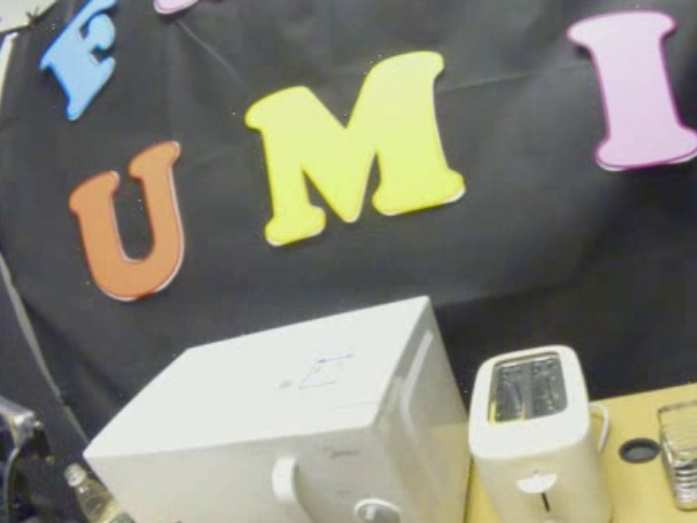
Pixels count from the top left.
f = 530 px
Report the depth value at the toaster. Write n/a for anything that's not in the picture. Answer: 16.4 inches
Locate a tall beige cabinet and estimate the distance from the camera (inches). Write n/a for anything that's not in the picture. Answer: n/a
